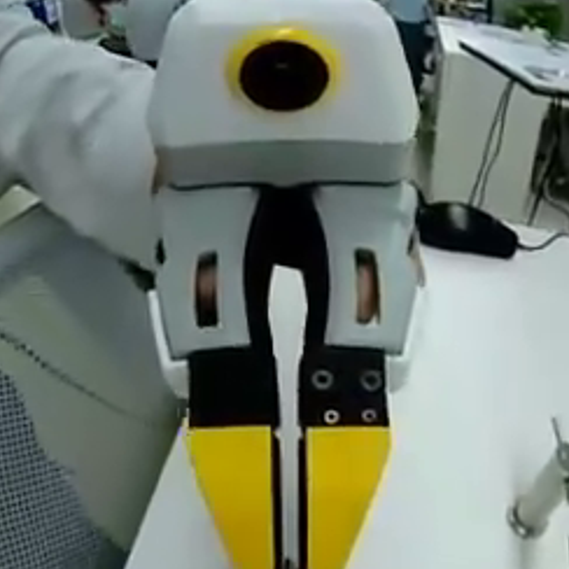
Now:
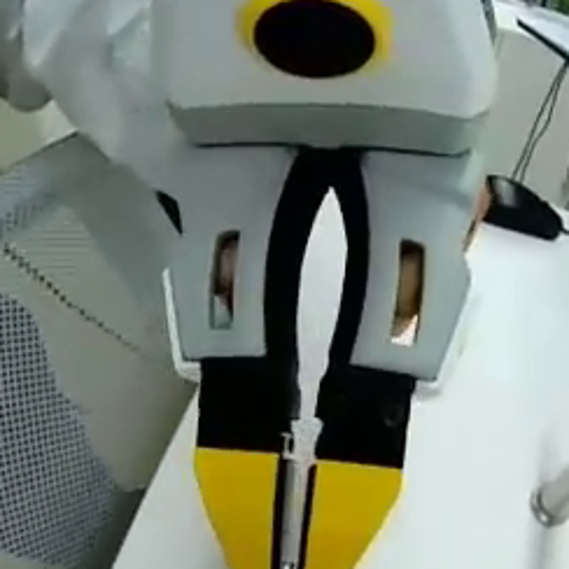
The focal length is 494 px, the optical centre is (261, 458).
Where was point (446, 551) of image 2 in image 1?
out of view
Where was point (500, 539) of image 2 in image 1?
[480, 556]
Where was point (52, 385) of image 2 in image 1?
[38, 449]
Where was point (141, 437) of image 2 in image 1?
[126, 492]
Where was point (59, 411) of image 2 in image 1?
[46, 473]
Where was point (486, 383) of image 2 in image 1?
[453, 408]
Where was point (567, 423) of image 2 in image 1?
[534, 434]
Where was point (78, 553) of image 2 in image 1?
out of view
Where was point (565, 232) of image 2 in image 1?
[521, 247]
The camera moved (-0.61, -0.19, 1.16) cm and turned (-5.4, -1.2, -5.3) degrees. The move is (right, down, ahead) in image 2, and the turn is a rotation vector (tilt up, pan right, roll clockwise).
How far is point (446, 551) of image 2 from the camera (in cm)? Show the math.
Same point in image 1: out of view, so can't triangulate
Depth ≈ 24.2 cm
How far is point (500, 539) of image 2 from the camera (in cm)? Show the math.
Same point in image 1: (480, 556)
Lens distortion: too large to triangulate
Depth ≈ 24.3 cm
